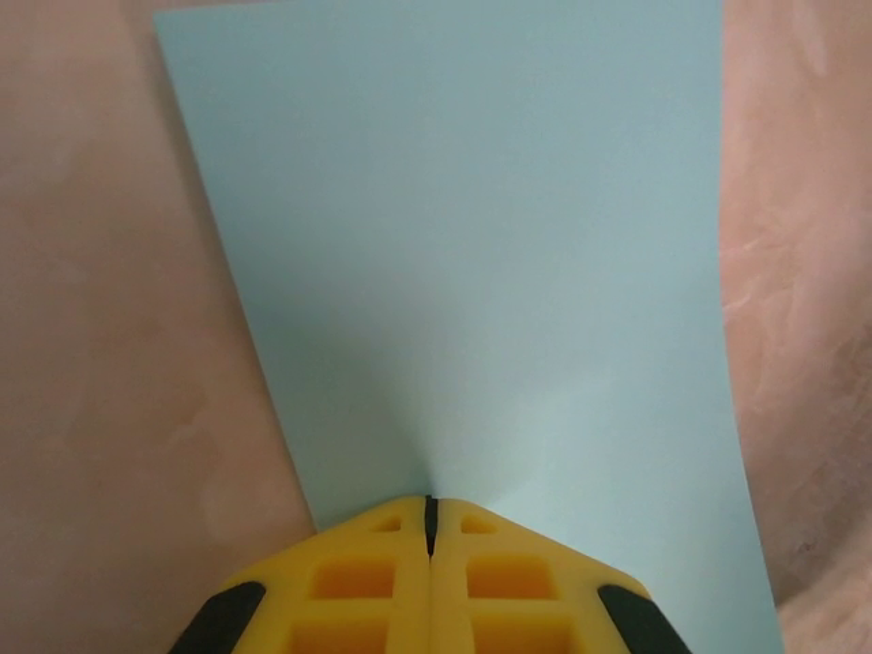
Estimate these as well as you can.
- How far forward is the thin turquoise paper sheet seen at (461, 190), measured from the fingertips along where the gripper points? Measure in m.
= 0.014
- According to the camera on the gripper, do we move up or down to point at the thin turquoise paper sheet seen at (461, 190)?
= up
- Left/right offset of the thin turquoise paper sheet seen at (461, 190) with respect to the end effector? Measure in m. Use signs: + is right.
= 0.004
